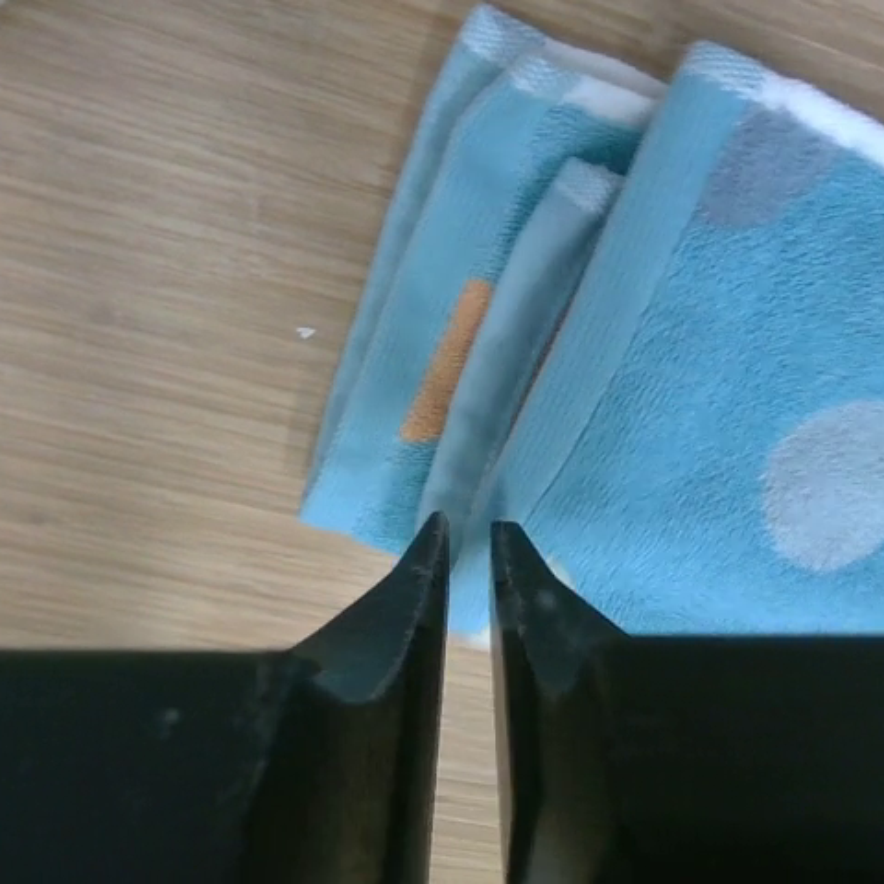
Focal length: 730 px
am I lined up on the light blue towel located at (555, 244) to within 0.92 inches no
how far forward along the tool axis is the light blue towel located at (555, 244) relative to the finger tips 1.7 inches
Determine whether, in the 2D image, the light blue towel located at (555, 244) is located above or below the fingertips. above
